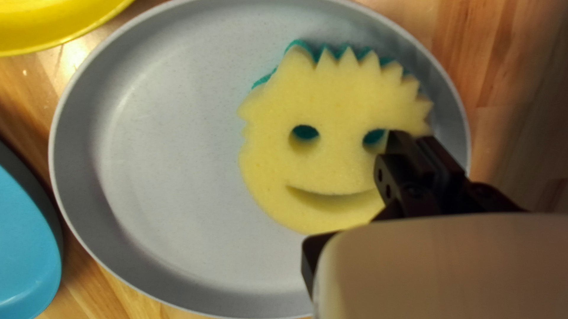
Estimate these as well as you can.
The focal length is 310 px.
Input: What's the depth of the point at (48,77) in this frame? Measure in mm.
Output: 170 mm
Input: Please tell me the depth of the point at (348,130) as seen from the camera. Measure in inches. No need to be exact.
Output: 6 in
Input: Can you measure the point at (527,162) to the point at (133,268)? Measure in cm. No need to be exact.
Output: 29 cm
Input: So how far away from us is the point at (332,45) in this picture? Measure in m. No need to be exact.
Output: 0.17 m
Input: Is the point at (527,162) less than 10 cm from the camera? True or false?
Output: false
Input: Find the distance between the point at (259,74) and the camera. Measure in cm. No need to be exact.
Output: 17 cm
